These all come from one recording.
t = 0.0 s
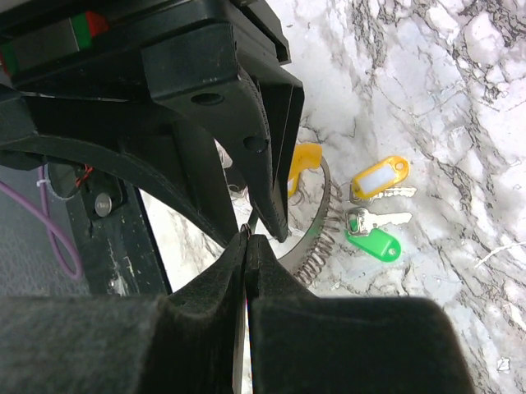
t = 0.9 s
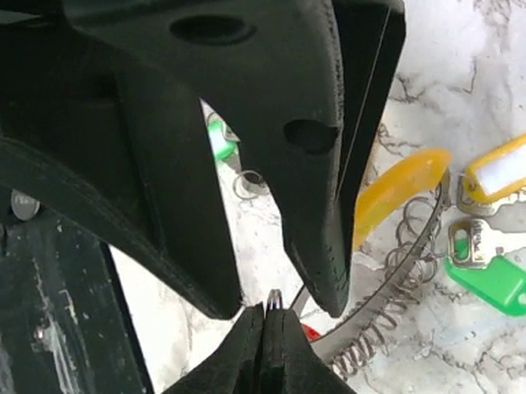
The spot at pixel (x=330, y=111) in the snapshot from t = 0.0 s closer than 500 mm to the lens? Yes.
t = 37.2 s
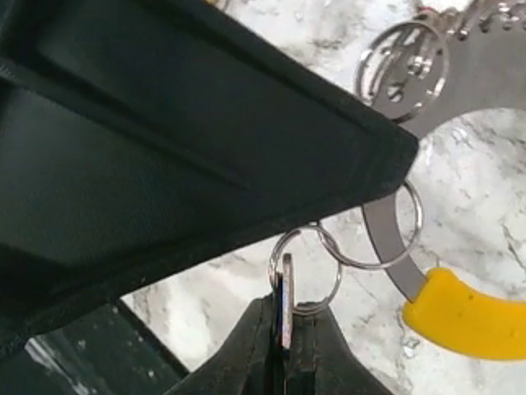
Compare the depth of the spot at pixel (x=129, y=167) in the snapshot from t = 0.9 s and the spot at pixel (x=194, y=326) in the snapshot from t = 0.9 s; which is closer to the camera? The spot at pixel (x=129, y=167) in the snapshot from t = 0.9 s.
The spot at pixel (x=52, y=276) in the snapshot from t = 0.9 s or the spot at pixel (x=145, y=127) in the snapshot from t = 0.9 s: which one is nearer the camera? The spot at pixel (x=145, y=127) in the snapshot from t = 0.9 s.
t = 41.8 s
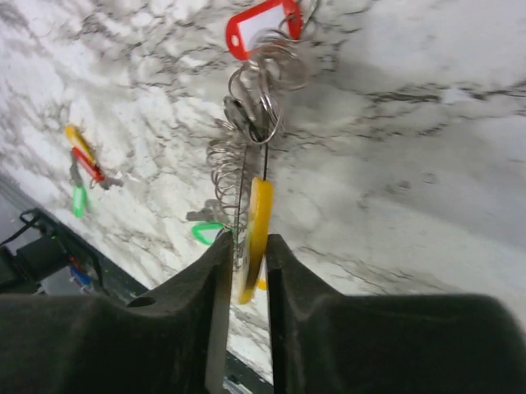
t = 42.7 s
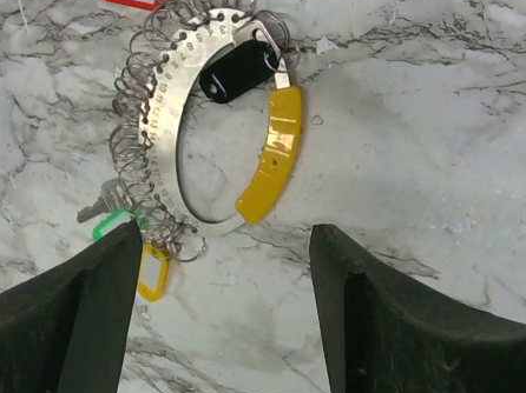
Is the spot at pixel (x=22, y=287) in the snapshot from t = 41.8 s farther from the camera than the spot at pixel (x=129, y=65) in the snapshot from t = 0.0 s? Yes.
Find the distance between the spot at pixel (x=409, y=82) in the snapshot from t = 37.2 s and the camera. 141 mm.
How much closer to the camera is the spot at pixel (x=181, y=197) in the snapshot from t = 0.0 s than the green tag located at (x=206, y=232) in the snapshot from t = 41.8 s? 136 mm.
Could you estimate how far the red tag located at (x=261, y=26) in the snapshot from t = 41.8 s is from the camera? 159 mm.
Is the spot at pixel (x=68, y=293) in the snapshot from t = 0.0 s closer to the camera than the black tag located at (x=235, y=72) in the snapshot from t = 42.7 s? No.
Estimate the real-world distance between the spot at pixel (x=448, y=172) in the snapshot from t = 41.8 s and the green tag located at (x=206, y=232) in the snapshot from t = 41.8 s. 191 mm.
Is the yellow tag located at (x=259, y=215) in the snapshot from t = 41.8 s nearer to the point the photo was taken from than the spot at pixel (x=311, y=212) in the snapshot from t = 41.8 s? Yes.
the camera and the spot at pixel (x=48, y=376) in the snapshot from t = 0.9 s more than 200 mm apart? Yes.
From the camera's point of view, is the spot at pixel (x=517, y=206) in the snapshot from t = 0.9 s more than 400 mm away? No.
